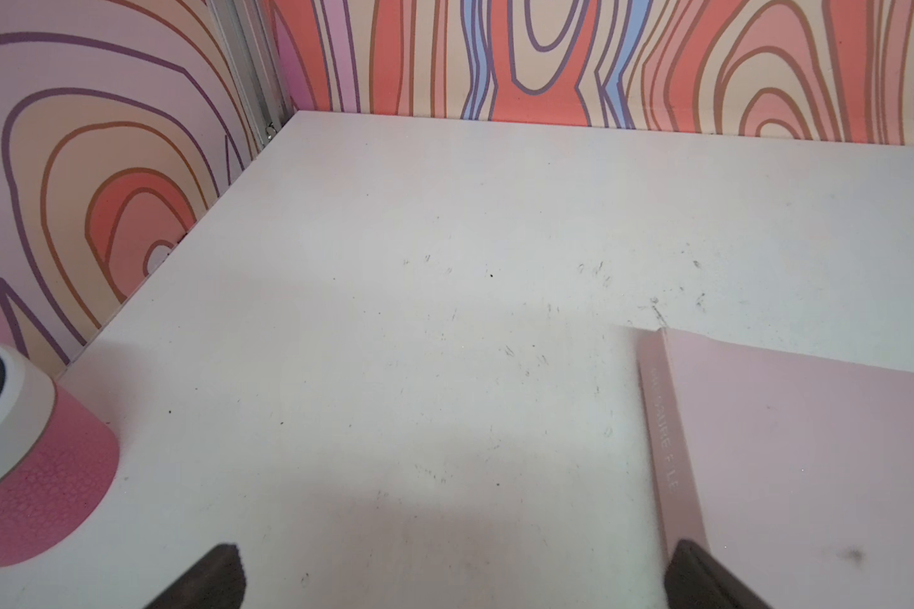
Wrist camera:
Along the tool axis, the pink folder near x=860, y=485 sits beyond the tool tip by 6 centimeters.
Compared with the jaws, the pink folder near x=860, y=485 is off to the right.
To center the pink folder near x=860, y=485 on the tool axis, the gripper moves 16 centimeters to the right and 3 centimeters down.
